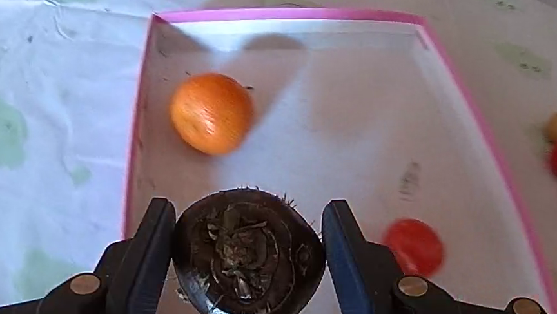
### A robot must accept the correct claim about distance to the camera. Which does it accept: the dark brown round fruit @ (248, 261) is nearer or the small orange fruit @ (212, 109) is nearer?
the dark brown round fruit is nearer

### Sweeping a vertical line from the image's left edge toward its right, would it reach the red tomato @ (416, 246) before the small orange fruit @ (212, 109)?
no

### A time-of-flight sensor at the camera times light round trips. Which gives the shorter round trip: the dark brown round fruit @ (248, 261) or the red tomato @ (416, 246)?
the dark brown round fruit

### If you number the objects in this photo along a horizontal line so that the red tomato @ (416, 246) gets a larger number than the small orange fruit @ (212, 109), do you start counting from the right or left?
left

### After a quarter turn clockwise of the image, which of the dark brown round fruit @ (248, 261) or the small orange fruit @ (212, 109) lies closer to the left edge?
the dark brown round fruit

